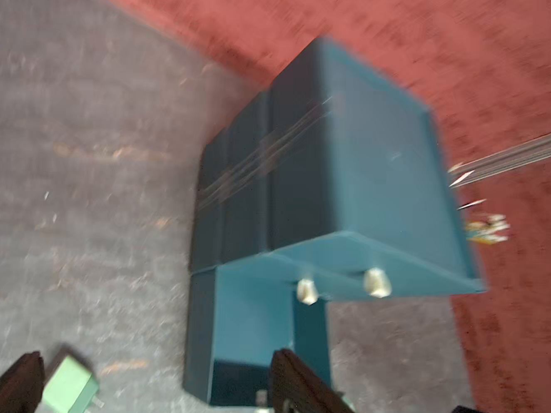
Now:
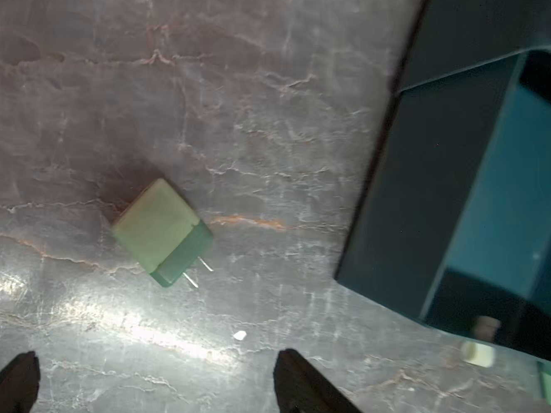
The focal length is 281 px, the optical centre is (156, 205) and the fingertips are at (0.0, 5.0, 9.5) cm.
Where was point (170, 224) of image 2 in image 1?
[74, 381]
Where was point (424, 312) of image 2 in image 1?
[209, 399]
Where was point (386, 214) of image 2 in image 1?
[194, 343]
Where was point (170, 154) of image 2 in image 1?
[73, 335]
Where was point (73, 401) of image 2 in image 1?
out of view
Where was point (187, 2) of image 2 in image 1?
[75, 252]
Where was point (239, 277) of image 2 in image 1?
[124, 405]
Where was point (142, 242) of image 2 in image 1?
[58, 398]
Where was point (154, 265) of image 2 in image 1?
[65, 412]
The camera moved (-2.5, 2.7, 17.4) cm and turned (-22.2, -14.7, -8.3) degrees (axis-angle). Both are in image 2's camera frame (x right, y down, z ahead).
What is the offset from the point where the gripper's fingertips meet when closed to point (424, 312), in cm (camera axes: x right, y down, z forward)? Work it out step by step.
Match in image 1: (209, 399)
Lens distortion: small
Without the rotation = (209, 399) rotated by (22.2, 14.7, 8.3) degrees = (254, 284)
Disparity in x = 254 − 424 = -170 px
Pixels from centre = 254 − 156 = 98 px
Depth = (focal length × move right − pixels from centre × move ahead) / disparity = (281 × (-2.5) − 98 × 17.4) / (-170) = (-702.5 − 1705.2) / (-170) = -2407.7 / (-170) = 14.2 cm
Right of the camera ≈ 13.6 cm
Down from the camera ≈ 5.1 cm
From the fingertips = (right, down, depth) − fingertips = (13.6, 5.1, 14.2) − (0.0, 5.0, 9.5) = (13.6, 0.1, 4.7) cm
Between the fingers? no
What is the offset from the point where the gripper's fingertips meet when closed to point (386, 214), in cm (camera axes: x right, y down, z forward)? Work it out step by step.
Match in image 1: (194, 343)
Lens distortion: small
Without the rotation = (194, 343) rotated by (22.2, 14.7, 8.3) degrees = (252, 237)
Disparity in x = 252 − 386 = -134 px
Pixels from centre = 252 − 156 = 96 px
Depth = (focal length × move right − pixels from centre × move ahead) / disparity = (281 × (-2.5) − 96 × 17.4) / (-134) = (-702.5 − 1670.4) / (-134) = -2372.9 / (-134) = 17.7 cm
Right of the camera = (x − centre x) × depth / focal length = (386 − 156) × 17.7 / 281 = 14.5 cm
Down from the camera = (y − centre y) × depth / focal length = (214 − 205) × 17.7 / 281 = 0.6 cm
From the fingertips = (right, down, depth) − fingertips = (14.5, 0.6, 17.7) − (0.0, 5.0, 9.5) = (14.5, -4.4, 8.2) cm
Between the fingers? no
